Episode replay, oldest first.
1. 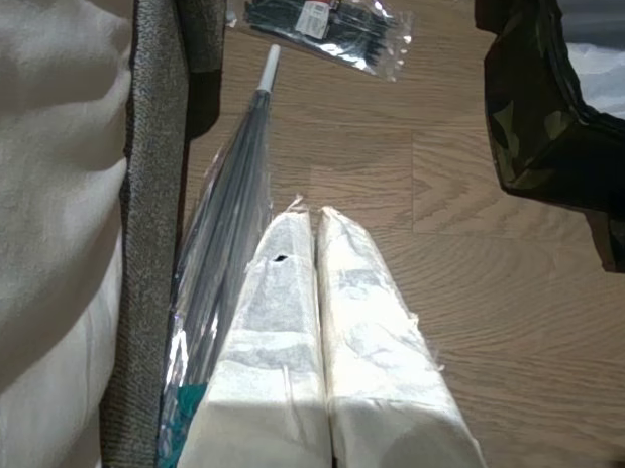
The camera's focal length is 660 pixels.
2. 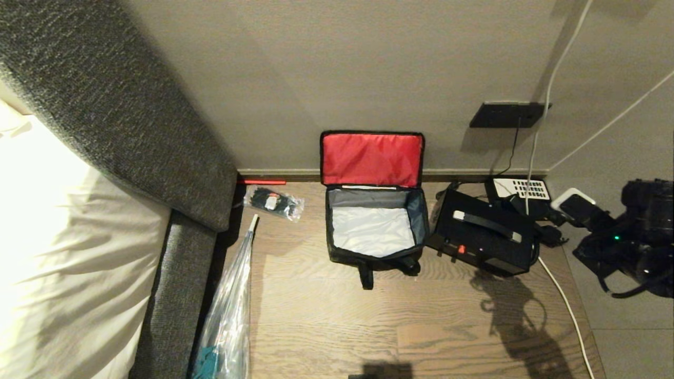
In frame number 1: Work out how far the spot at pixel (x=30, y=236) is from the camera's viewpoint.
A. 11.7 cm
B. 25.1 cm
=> B.
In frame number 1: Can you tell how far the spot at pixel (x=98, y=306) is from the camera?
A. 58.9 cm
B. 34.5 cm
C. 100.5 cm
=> B.
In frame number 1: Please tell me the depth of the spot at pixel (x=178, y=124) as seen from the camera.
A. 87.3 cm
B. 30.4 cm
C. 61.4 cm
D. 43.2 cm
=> C.
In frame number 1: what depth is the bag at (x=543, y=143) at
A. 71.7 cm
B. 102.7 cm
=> A.
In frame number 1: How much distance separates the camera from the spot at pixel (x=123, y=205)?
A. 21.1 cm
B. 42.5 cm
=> B.
